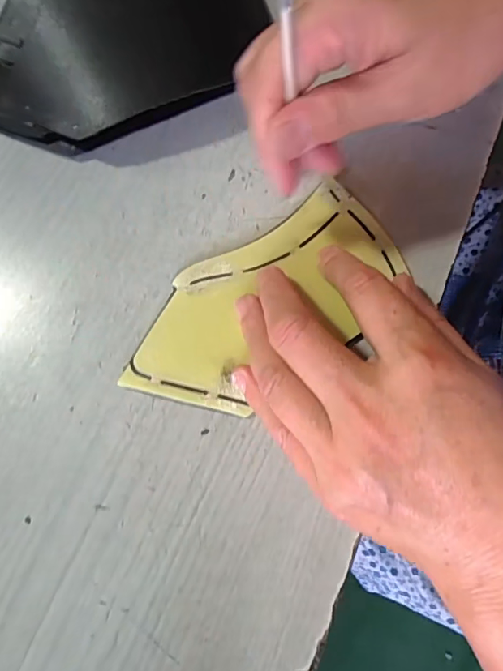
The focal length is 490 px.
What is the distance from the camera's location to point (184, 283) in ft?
0.805

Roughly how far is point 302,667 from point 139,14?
314 millimetres

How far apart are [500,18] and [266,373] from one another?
160 mm

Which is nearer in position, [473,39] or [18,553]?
[473,39]

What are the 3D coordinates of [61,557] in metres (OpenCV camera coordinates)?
(-0.079, 0.093, 0.222)

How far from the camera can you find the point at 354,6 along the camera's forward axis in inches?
6.40

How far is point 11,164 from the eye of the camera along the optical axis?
10.74 inches

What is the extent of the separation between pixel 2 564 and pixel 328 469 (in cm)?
14.6

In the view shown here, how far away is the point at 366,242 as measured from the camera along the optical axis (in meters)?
0.240

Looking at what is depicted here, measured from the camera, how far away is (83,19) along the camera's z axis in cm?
25.6

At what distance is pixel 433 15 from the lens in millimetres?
164

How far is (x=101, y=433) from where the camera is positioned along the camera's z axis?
23.3 centimetres

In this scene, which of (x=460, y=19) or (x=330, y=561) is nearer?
(x=460, y=19)

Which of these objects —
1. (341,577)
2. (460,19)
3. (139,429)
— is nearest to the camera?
(460,19)

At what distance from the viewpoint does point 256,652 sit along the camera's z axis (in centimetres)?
20.6

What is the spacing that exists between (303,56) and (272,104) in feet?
0.067

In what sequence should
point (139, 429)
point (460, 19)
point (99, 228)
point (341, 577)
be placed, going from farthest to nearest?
point (99, 228), point (139, 429), point (341, 577), point (460, 19)

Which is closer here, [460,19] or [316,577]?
[460,19]

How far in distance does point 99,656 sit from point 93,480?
0.222ft

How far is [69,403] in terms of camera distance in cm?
23.8

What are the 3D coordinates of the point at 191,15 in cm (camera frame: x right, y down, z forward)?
(-3.1, -17.2, 26.0)

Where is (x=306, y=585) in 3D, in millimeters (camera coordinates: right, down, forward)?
(24, 104, 209)

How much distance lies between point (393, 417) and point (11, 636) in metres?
0.179
